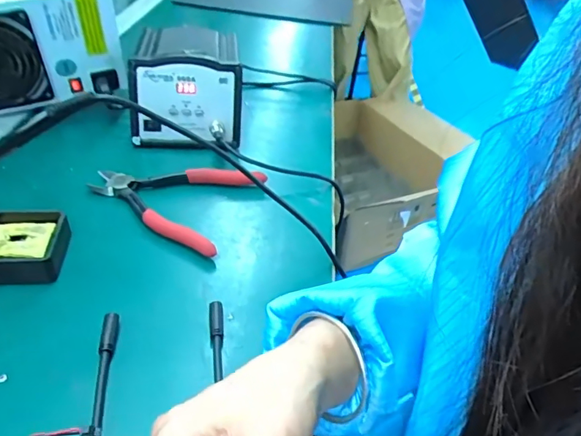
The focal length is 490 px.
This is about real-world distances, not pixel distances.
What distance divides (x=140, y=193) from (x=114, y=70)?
24.1cm

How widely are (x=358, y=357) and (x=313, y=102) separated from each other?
56.1 cm

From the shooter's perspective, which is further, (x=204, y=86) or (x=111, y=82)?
(x=111, y=82)

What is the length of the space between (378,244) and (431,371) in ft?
4.354

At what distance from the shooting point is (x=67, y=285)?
41.6cm

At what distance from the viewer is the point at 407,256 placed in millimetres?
373

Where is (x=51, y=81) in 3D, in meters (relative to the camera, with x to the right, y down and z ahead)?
(-0.304, -0.174, 0.627)

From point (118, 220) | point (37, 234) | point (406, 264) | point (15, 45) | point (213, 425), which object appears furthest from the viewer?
point (15, 45)

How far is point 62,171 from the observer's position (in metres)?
0.533

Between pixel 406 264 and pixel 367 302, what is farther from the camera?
pixel 406 264

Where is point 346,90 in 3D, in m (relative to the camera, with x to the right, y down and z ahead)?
(0.291, -0.663, 2.565)

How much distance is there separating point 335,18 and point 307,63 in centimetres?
78.2

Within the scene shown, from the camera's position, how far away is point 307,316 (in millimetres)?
302

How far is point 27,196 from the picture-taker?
488 millimetres

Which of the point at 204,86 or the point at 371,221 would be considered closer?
the point at 204,86

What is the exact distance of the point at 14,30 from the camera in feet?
1.831

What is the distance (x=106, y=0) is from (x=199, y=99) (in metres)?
0.168

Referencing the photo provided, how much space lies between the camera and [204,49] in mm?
713

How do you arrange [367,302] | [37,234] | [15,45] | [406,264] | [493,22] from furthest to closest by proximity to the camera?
[493,22] > [15,45] > [37,234] > [406,264] > [367,302]

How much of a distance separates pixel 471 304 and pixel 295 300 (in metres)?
0.100

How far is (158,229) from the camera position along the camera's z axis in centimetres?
47.1

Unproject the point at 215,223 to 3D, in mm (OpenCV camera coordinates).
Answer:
(-76, 6, 493)

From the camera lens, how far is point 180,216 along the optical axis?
49.7cm
